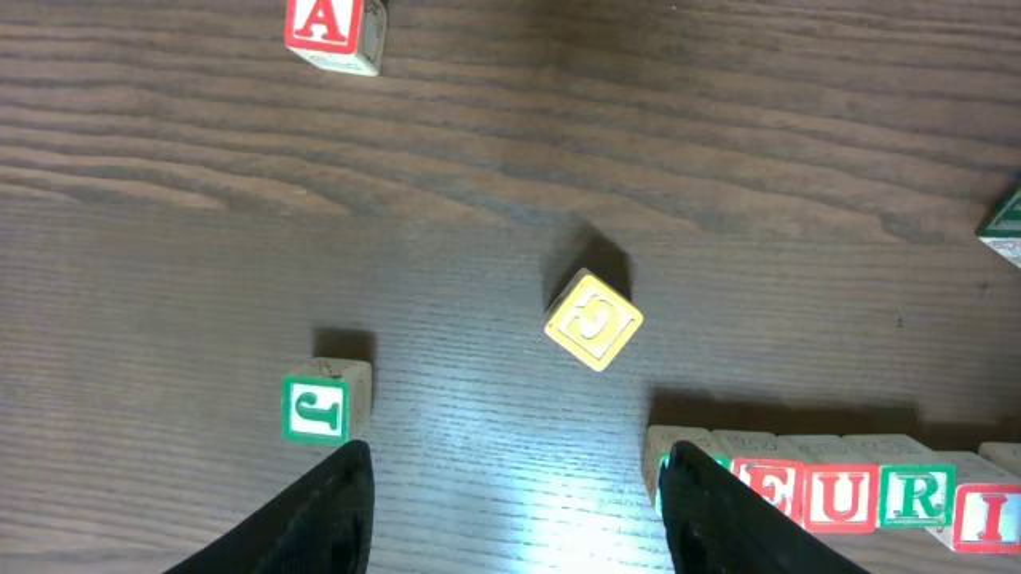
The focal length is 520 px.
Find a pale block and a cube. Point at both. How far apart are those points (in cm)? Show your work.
Pale block: pixel (841, 472), depth ≈ 21.1 cm
Cube: pixel (335, 32), depth ≈ 20.2 cm
Gap in the image plane ≈ 27.0 cm
Depth gap = 21.1 − 20.2 = 0.9 cm
Distance = √(gap in the image plane² + depth gap²) = √(27.0² + 0.9²) = 27.0 cm
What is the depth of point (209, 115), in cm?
24.1
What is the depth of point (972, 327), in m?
0.231
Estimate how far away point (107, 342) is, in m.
0.259
